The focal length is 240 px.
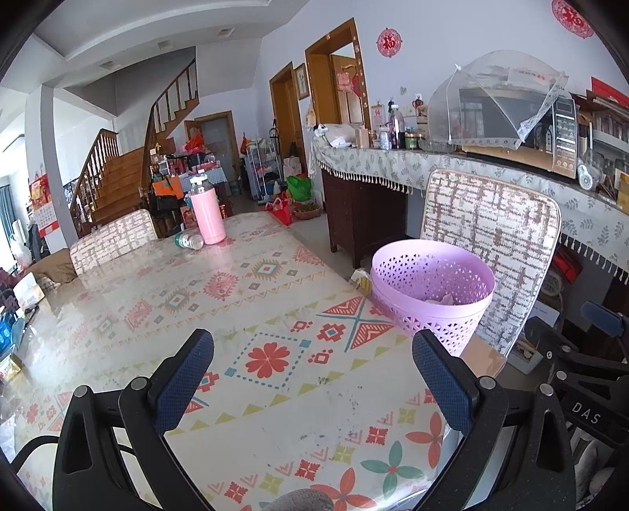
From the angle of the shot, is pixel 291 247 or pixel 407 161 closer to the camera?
pixel 291 247

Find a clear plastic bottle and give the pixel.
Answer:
[190, 240]

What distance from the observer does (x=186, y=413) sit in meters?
0.201

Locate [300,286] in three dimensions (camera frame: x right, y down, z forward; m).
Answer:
(-0.022, 0.041, 0.396)

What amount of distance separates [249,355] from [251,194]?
4.369m

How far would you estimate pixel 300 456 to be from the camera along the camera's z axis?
0.161 metres

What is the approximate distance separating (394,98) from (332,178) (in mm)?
833

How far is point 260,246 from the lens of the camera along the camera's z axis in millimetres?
563

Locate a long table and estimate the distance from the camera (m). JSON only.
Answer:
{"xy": [244, 283], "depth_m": 0.425}

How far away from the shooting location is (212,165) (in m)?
2.790

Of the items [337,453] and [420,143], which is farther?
[420,143]

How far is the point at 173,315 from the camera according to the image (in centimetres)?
36.2

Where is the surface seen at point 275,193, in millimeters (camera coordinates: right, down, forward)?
(-642, -1155, 3971)

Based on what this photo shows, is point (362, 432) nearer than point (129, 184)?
Yes

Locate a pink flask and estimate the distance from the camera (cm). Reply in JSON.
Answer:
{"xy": [206, 214], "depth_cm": 57.7}

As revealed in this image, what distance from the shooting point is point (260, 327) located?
1.048ft

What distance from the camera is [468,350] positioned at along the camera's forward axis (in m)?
0.474

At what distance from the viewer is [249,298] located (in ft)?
1.255

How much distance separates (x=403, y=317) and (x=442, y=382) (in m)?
0.246

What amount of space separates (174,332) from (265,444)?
0.773ft
